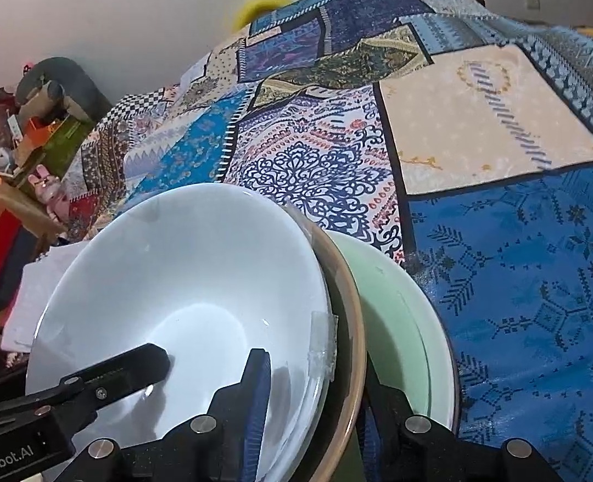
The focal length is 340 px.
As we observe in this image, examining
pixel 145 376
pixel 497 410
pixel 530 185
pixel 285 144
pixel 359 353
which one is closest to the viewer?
pixel 359 353

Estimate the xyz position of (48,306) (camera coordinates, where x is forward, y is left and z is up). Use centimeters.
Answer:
(13.5, 12.5, -2.9)

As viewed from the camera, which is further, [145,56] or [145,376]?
[145,56]

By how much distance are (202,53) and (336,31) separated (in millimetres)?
1099

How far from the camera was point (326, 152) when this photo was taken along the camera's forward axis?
0.278m

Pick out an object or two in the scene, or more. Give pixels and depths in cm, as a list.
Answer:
- toy-cluttered shelf [34,145]: 114.7 cm

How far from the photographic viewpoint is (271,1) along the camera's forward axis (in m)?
1.188

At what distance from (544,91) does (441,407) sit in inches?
11.22

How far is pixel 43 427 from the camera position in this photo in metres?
0.074

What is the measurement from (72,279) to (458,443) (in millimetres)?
174

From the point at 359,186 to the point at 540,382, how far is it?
164mm

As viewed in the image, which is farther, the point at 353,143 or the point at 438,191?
the point at 353,143

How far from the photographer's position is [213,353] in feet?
0.469

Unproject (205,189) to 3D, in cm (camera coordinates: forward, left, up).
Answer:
(13.9, 3.8, 2.2)

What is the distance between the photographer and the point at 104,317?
152 mm

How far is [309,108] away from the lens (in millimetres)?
329

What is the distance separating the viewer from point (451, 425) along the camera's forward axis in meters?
0.101

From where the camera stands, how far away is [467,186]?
7.72 inches
